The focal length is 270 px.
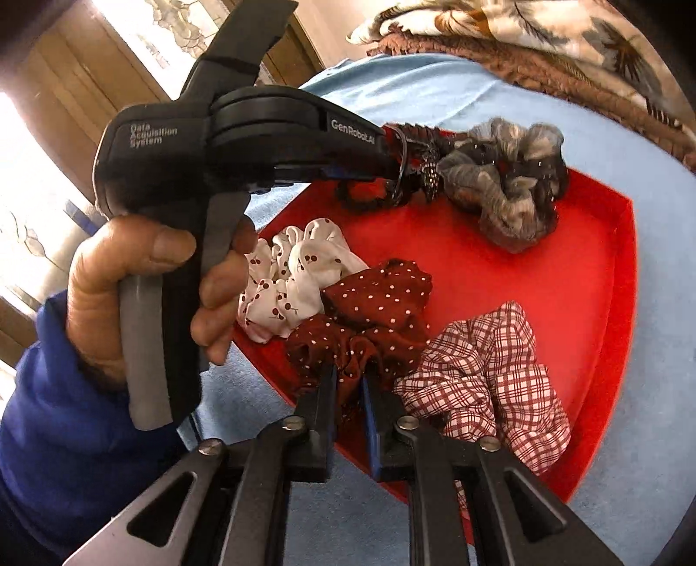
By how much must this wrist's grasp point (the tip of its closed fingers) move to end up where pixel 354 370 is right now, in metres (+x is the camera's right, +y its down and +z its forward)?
(0.004, -0.008, -0.021)

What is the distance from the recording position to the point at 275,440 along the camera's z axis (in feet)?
0.216

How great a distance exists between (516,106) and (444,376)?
36.9 centimetres

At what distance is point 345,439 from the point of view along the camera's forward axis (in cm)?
11.0

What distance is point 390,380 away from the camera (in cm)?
10.9

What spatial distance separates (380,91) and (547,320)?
0.443 m

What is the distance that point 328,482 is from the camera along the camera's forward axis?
0.386ft

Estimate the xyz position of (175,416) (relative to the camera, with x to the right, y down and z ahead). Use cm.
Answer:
(-7.5, 5.1, 9.5)

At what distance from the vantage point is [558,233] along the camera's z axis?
13.6 cm

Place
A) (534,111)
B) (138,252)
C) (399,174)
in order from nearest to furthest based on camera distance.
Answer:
(138,252) < (399,174) < (534,111)

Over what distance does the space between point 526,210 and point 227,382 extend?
213mm

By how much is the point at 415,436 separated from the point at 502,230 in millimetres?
117

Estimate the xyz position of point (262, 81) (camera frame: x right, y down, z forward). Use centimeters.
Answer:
(-29.2, -79.3, 69.0)

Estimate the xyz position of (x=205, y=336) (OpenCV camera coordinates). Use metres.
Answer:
(-0.056, 0.014, 0.098)

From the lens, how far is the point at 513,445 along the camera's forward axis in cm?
7.8

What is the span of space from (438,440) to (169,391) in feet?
0.341

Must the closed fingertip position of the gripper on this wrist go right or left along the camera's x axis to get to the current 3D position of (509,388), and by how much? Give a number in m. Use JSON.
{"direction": "right", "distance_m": 0.064}

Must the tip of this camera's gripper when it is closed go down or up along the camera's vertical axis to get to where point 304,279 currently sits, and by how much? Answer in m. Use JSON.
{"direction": "up", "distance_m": 0.048}

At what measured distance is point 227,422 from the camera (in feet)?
0.498

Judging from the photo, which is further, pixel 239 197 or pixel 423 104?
pixel 423 104

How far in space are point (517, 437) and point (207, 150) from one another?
5.72 inches

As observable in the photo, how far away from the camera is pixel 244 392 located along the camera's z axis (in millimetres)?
157

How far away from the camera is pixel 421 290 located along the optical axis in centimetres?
11.9

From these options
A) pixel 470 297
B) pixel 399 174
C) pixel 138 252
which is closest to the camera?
pixel 138 252

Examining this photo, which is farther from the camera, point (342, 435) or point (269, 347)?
point (269, 347)

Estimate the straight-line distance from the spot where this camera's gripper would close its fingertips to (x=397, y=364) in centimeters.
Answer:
3.1

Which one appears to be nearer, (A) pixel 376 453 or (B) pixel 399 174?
(A) pixel 376 453
